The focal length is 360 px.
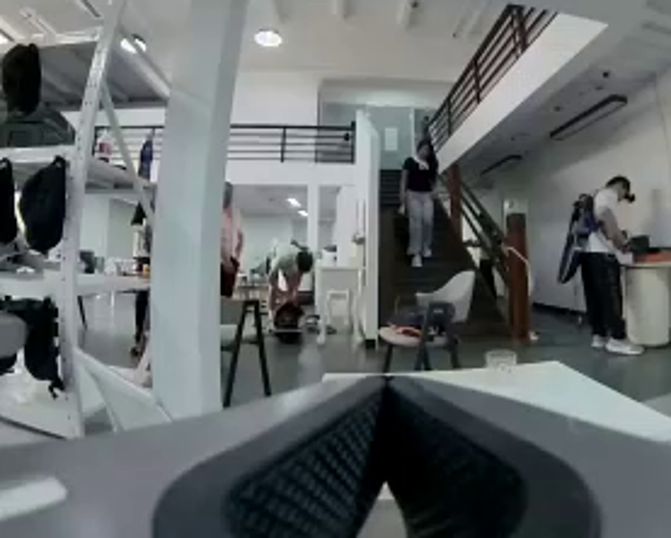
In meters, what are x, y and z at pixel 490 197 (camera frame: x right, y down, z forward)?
(2.532, -1.127, 5.512)

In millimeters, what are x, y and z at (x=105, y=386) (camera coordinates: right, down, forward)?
(-561, 299, 846)

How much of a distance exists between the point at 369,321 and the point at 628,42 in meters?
3.405

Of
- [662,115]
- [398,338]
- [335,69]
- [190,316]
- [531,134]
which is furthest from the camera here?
[335,69]

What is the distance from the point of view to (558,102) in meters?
3.248

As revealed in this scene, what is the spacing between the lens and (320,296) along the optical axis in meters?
3.679

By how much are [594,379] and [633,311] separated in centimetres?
104.6

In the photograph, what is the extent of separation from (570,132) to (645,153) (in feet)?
2.924

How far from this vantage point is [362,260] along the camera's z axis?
3.607 metres

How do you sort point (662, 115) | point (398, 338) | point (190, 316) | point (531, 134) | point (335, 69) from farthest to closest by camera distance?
point (335, 69) → point (531, 134) → point (662, 115) → point (398, 338) → point (190, 316)

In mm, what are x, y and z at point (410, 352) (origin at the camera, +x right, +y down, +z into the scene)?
(646, 750, 3194)

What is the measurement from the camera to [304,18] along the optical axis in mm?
5991

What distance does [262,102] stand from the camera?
254.66 inches

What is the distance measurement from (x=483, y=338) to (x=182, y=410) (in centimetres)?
290.1

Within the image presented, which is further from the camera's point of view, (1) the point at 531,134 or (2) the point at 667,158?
(1) the point at 531,134

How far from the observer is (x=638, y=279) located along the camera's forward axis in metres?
2.533

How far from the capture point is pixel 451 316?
68.85 inches

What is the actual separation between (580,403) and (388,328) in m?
1.278

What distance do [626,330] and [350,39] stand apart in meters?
6.449

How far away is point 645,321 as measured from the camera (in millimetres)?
2495

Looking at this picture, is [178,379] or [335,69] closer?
[178,379]

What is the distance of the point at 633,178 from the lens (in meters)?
2.905
